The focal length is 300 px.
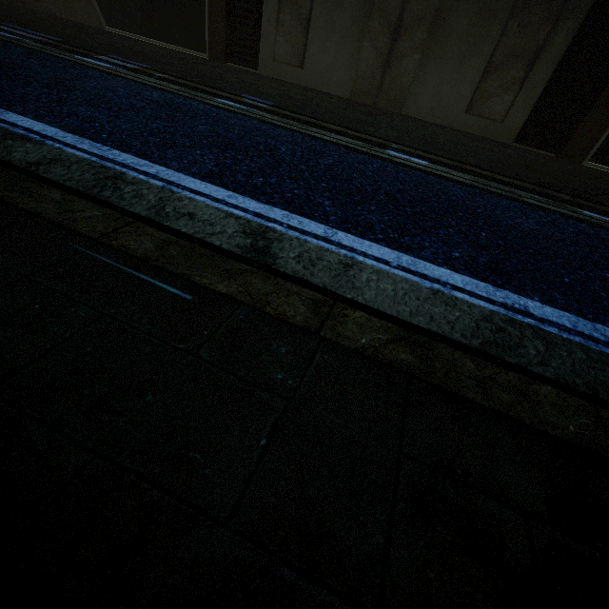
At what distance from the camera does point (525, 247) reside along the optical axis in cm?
274

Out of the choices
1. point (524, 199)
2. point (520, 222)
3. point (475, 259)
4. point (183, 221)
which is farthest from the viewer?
point (524, 199)

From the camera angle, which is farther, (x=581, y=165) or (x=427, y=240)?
(x=581, y=165)

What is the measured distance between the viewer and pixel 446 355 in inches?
55.9

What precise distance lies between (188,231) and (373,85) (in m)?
9.22

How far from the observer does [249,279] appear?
1.56 meters

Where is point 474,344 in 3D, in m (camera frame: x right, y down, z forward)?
(0.89, 0.21, 1.60)

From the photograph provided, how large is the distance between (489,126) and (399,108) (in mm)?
2469

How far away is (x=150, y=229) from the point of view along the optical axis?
174 centimetres

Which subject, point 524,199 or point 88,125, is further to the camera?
point 524,199

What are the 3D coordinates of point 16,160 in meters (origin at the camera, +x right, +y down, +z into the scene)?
(-2.04, -1.02, 2.16)

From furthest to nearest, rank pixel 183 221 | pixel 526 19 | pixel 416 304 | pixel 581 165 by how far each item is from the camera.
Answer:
pixel 581 165 → pixel 526 19 → pixel 183 221 → pixel 416 304

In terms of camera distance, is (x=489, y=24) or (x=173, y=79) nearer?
(x=173, y=79)

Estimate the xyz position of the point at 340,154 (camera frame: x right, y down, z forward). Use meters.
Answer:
(0.47, -1.96, 3.98)

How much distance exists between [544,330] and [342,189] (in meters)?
2.01

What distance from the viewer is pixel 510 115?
798 centimetres

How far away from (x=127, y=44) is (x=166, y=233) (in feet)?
34.3

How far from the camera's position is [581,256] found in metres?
2.85

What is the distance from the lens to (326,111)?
6.24m

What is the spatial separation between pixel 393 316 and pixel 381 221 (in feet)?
3.89

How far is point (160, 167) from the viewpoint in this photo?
2.49m

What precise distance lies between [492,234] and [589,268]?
2.73 ft

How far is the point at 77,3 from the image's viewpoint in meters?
10.4
